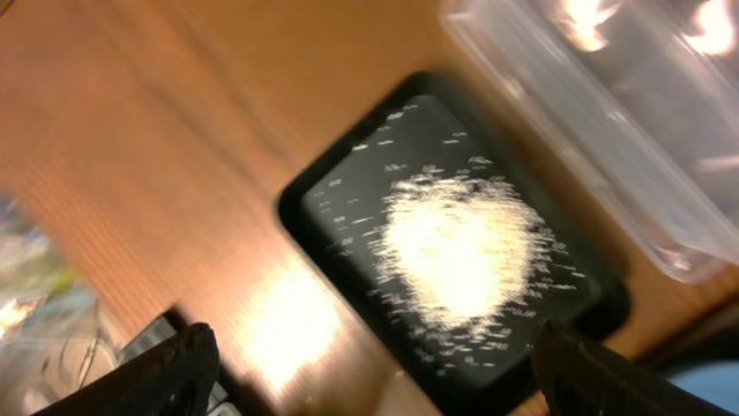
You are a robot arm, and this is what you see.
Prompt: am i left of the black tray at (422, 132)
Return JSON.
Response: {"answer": true}

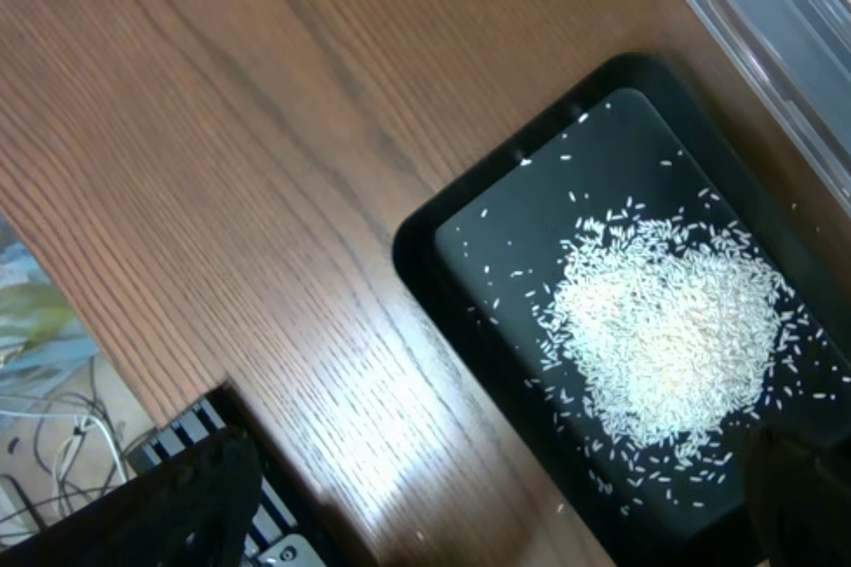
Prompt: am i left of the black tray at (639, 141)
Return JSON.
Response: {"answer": true}

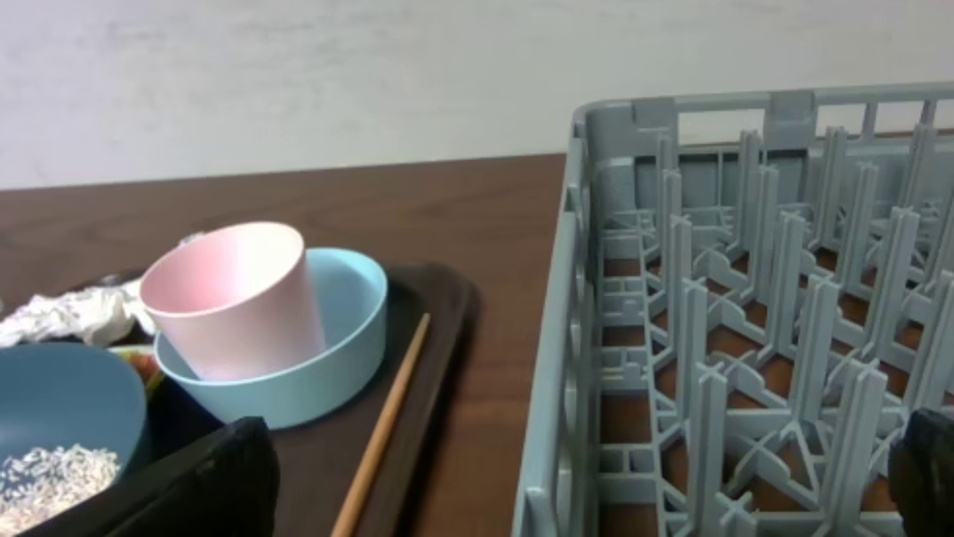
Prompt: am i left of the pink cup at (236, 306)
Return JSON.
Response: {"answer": false}

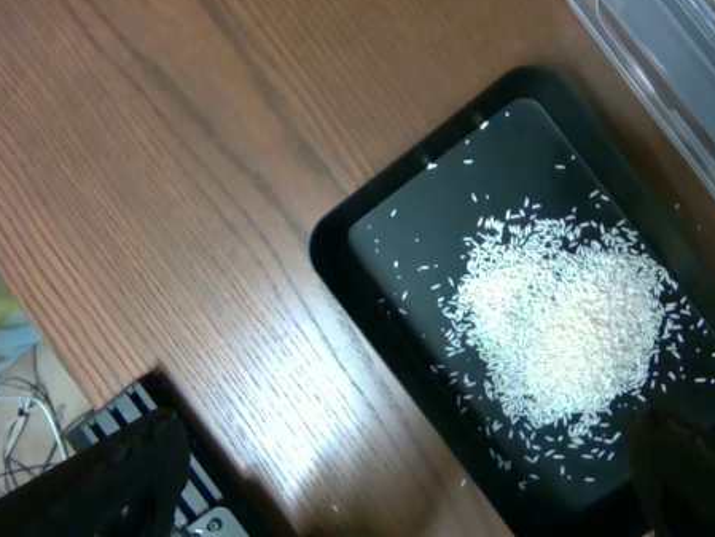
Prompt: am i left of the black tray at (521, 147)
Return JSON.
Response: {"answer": true}

